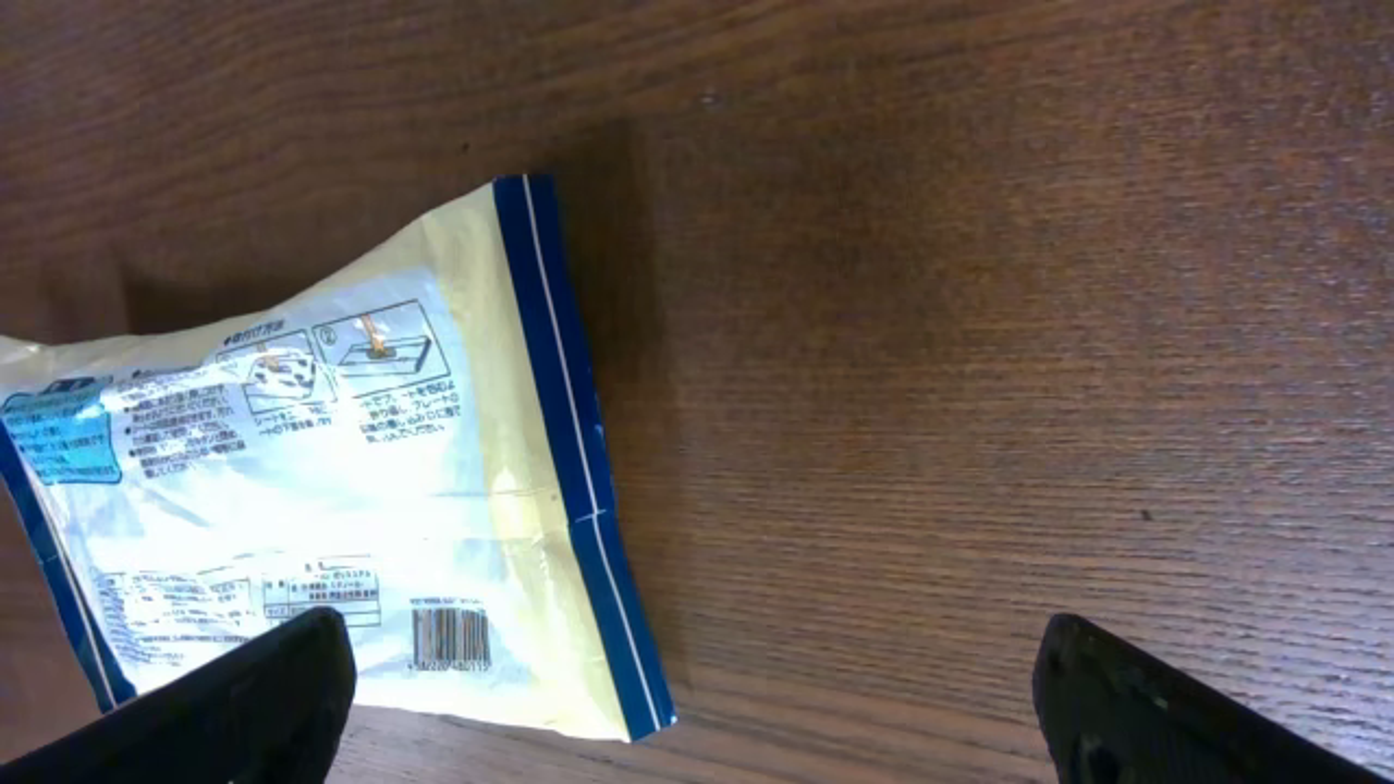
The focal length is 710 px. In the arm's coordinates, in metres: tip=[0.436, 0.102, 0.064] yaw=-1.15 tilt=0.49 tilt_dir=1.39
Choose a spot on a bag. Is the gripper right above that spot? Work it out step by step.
Bag: at (332, 449)
Going straight down, the gripper lands at: (818, 499)
Offset right in the picture ≈ -0.121 m
Offset up in the picture ≈ 0.005 m
Picture right, in the arm's axes = (cos(yaw), sin(yaw)) = (cos(-1.15), sin(-1.15)) = (0.408, -0.913)
Picture up, in the arm's axes = (-sin(yaw), cos(yaw)) = (0.913, 0.408)
Move = offset right × picture right + offset up × picture up = -0.121 × (0.408, -0.913) + 0.005 × (0.913, 0.408) = (-0.045, 0.113) m
Target = tip + move = (0.436, 0.102) + (-0.045, 0.113) = (0.391, 0.215) m
Length of the move = √((-0.045)² + 0.113²) = 0.122 m
Lined up (within 0.02 m)? 0.122 ≥ 0.02, so no
